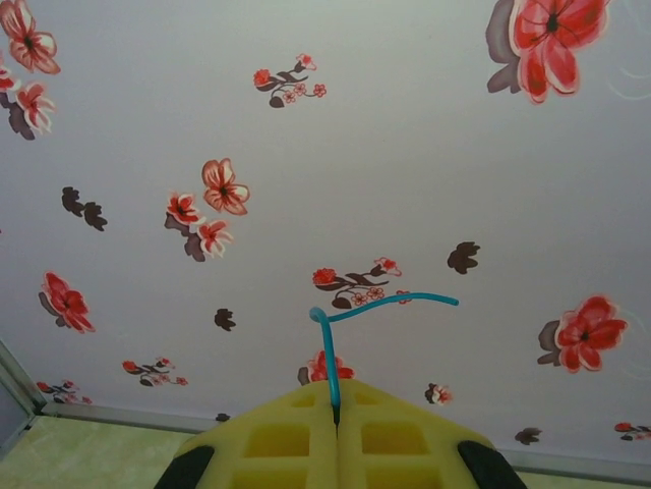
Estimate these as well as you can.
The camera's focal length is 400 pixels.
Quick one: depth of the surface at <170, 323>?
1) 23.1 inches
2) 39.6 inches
1) 23.1 inches
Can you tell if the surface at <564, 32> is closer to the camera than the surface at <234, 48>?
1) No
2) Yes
2) Yes
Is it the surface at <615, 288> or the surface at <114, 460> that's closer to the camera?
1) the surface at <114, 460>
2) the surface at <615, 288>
2) the surface at <615, 288>
